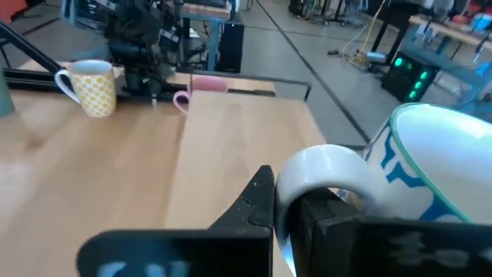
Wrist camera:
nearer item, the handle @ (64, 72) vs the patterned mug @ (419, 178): the patterned mug
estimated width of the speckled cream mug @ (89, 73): 0.116 m
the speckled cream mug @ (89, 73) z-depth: 0.569 m
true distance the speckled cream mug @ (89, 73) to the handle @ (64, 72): 0.049 m
